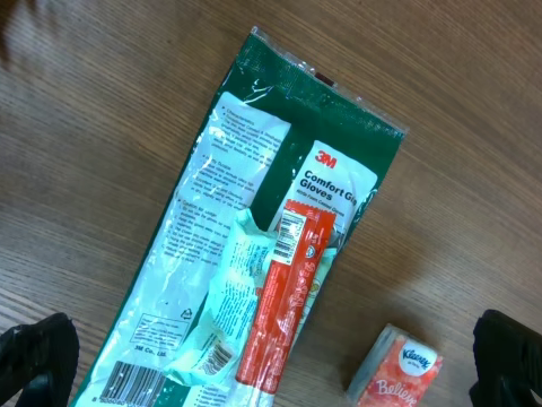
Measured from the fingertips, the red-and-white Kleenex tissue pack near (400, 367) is 9.4 inches away.
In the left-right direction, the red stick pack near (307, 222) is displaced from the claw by 0.6 inches right.
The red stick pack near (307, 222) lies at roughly 9.0 inches from the camera.
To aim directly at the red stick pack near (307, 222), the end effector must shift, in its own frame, down.
